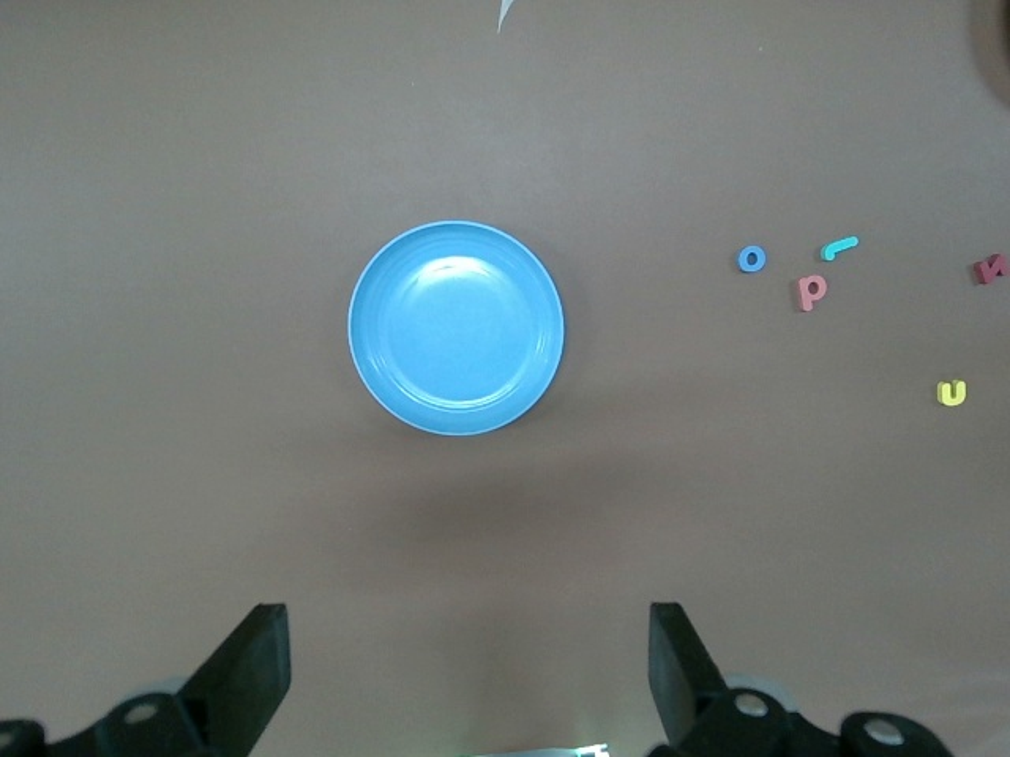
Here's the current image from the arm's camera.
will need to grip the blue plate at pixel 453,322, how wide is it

195 mm.

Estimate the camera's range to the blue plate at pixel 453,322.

575 mm.

